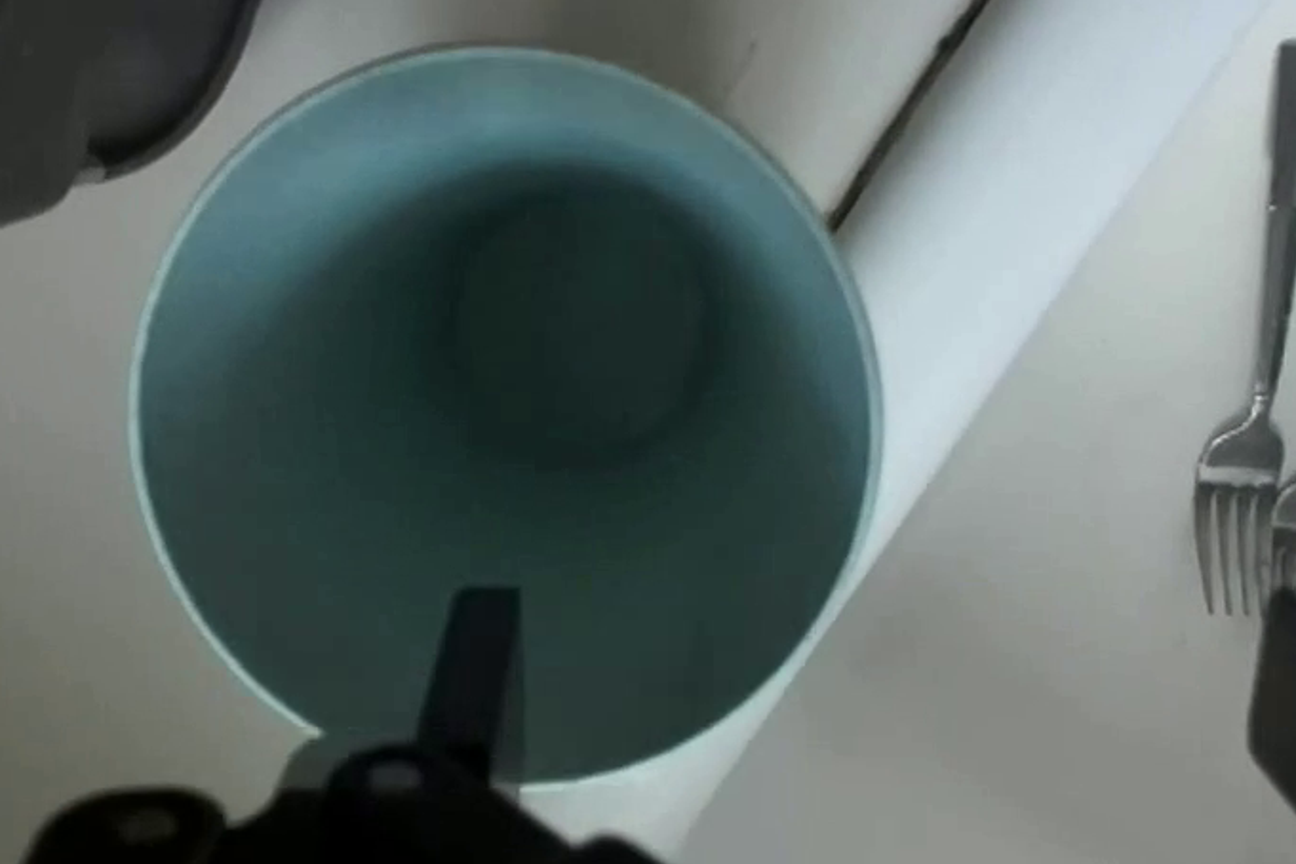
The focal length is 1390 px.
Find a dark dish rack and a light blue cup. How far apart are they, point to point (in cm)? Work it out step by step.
Dark dish rack: pixel (12, 71), depth ≈ 16.2 cm
Light blue cup: pixel (547, 412), depth ≈ 28.9 cm
Difference in the image plane ≈ 6.4 cm
Depth difference = 28.9 - 16.2 = 12.7 cm
Distance = √(difference in the image plane² + depth difference²) = √(6.4² + 12.7²) = 14.2 cm
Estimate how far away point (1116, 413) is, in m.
0.475
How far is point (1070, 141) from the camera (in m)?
0.261
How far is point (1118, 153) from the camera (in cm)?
26.2
